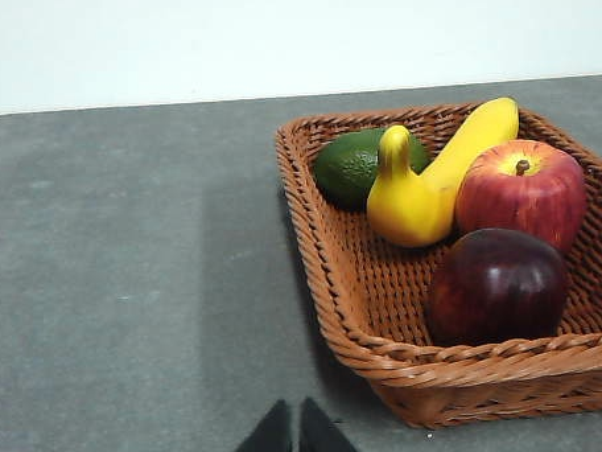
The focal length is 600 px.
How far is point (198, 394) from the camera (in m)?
0.30
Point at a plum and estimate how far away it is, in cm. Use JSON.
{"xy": [498, 287], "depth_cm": 26.5}
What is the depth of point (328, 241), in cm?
30.9
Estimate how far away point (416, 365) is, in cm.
22.1
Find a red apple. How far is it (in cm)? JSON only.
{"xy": [523, 192], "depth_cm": 32.0}
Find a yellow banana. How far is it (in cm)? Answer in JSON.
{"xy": [438, 173], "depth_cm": 37.5}
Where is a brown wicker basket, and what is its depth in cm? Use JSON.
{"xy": [392, 353], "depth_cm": 22.4}
